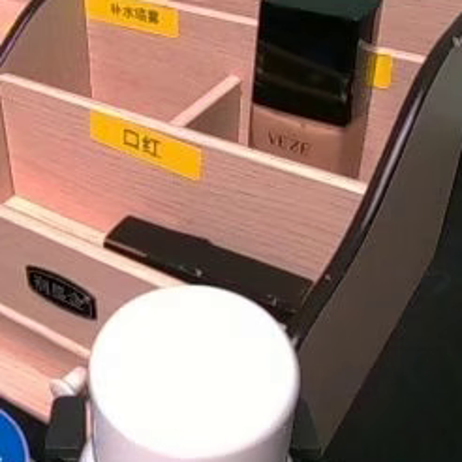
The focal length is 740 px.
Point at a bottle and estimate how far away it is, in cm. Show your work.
Position in the image: (320, 29)
Edges: (256, 70), (364, 83)
Size in pixels = √((364 − 256)² + (83 − 70)²) = 109 px
Real size ≈ 3.8 cm
Depth = focal length × real size / size in pixels = 740 × 3.8 / 109 = 25.8 cm
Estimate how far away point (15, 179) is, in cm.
33.0
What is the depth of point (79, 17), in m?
0.34
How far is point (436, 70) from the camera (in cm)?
23.3
